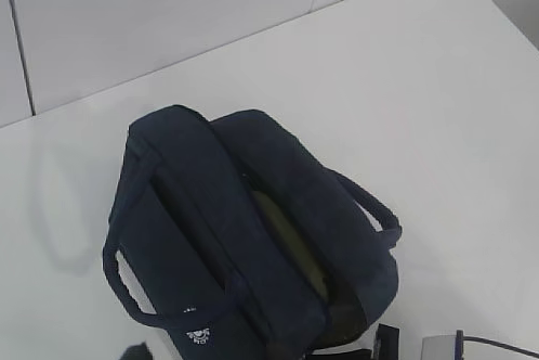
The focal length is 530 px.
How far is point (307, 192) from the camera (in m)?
0.41
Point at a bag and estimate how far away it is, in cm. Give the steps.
Pixel: (251, 246)
Endpoints: (133, 122), (333, 344)
Apparent size = √((333 − 133)² + (344 − 122)²) = 299 px
Real size ≈ 23.6 cm
Depth = focal length × real size / apparent size = 530 × 23.6 / 299 = 41.8 cm
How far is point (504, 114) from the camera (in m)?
0.72
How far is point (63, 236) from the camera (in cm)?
56.0
